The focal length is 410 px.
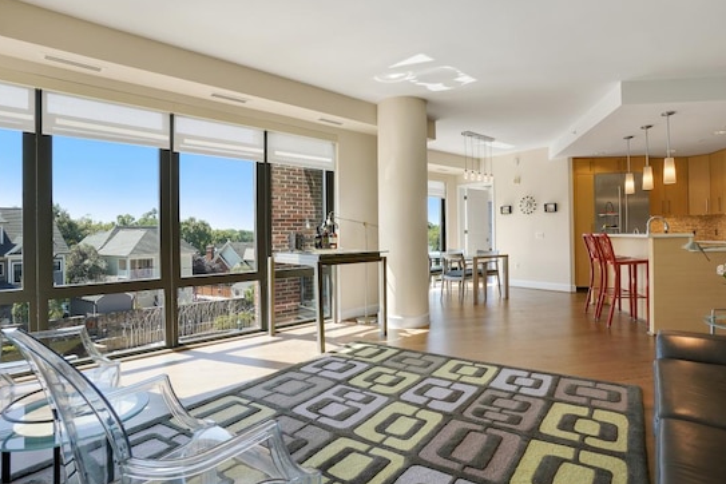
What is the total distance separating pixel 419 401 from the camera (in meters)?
2.81

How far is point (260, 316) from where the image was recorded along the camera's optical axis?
5.14 meters

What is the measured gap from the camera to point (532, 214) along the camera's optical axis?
8.22 meters

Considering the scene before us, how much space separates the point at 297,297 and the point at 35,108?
10.7ft

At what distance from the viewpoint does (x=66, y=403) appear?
1298mm

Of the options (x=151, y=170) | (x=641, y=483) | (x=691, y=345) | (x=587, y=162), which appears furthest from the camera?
(x=587, y=162)

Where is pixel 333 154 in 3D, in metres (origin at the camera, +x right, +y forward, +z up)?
(-0.40, 5.72, 1.23)

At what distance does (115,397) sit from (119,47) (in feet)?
9.79

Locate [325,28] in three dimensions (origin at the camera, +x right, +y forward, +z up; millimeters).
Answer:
(-302, 3352, 1759)

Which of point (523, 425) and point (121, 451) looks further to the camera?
point (523, 425)

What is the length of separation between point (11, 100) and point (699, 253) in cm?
675

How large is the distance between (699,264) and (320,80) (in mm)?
4615

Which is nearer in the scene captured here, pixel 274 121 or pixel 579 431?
pixel 579 431

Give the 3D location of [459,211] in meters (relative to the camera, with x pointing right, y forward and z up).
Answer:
(2.25, 9.40, 0.70)

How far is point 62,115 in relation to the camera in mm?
3746

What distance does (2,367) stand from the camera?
203cm

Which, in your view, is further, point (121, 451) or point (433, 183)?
point (433, 183)

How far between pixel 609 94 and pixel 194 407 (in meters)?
5.38

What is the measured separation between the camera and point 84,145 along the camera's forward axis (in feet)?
12.9

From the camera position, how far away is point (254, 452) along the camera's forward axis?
1.45 m

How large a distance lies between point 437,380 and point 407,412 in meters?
0.63

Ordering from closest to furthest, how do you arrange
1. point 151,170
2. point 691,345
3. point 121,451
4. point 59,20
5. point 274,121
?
1. point 121,451
2. point 691,345
3. point 59,20
4. point 151,170
5. point 274,121

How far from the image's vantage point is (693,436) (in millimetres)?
1388
